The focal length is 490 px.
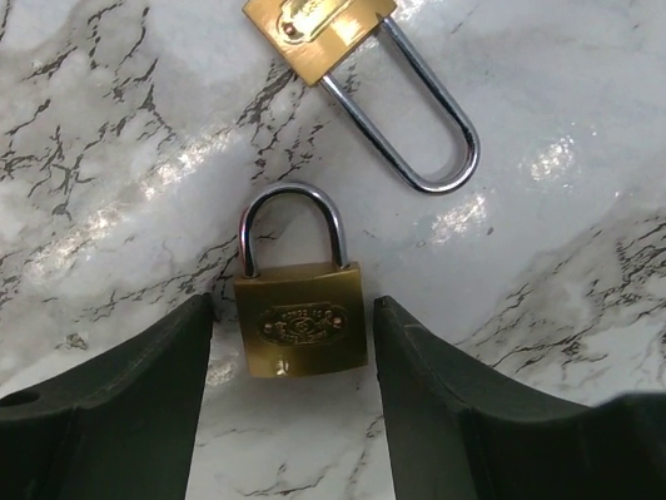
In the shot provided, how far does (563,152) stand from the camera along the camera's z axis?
0.142 meters

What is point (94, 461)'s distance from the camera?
0.228ft

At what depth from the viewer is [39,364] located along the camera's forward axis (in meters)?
0.155

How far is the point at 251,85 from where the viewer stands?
13.4 cm

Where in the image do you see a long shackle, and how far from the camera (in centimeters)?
(418, 68), 12.8 centimeters

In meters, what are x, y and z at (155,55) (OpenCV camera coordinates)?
(-0.048, -0.053, 0.131)

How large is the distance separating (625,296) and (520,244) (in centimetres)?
3.9

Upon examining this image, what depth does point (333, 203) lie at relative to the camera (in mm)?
144

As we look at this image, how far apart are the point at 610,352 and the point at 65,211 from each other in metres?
0.176

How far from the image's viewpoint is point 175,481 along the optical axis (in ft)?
0.358

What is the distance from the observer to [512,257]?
15.1 cm

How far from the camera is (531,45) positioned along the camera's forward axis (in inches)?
5.28

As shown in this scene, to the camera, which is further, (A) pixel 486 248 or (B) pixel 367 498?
(B) pixel 367 498

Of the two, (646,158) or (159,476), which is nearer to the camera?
(159,476)

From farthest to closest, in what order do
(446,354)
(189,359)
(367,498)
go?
(367,498) → (189,359) → (446,354)

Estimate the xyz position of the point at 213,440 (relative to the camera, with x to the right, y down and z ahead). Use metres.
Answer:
(-0.041, 0.064, 0.165)

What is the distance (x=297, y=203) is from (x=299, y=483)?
98mm

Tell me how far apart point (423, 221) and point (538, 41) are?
58 millimetres

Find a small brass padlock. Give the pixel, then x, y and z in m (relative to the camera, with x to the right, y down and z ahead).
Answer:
[299,320], at (-0.010, 0.020, 0.141)
